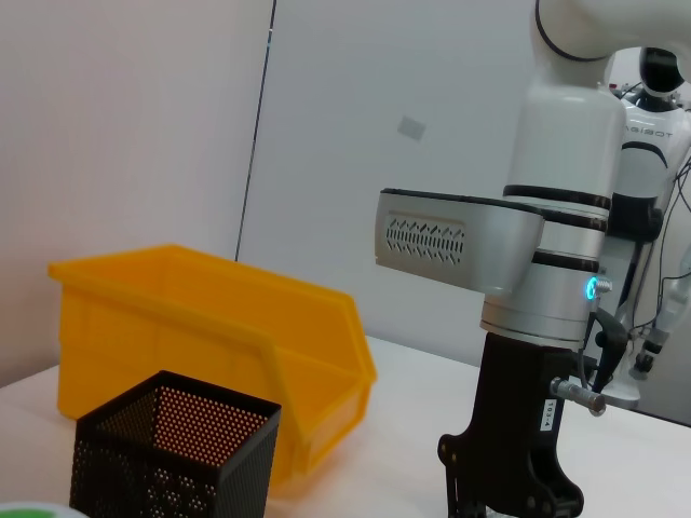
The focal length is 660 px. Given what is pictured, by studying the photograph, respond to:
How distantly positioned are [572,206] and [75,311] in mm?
339

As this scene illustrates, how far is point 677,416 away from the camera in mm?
2765

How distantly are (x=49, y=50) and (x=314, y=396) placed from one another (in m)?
0.344

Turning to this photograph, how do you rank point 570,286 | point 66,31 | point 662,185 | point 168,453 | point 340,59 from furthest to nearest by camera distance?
point 662,185 → point 340,59 → point 66,31 → point 570,286 → point 168,453

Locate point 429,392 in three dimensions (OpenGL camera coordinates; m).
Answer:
(0.093, -0.134, -0.676)

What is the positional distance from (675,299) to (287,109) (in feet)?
5.848

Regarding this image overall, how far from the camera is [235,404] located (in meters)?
0.345

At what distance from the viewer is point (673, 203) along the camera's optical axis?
2348 millimetres

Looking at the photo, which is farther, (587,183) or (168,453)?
(587,183)

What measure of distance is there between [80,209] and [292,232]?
315mm

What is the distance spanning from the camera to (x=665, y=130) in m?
2.111

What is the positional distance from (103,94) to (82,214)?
108 millimetres

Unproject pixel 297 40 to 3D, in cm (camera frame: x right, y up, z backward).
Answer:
(-5.0, 27.2, -81.2)

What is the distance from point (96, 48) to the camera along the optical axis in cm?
56.1

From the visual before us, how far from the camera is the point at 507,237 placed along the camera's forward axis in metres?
0.336

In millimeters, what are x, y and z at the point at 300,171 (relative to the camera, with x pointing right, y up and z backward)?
(-48, 116, -839)

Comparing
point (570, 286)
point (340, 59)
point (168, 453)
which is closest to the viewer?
point (168, 453)

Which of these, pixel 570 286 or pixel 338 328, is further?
pixel 338 328

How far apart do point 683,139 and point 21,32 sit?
2.121 m

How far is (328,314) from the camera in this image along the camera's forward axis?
531 mm

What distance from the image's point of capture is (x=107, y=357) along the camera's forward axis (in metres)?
0.468

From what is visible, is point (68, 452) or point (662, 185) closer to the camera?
point (68, 452)

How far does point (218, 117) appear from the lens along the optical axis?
764 millimetres
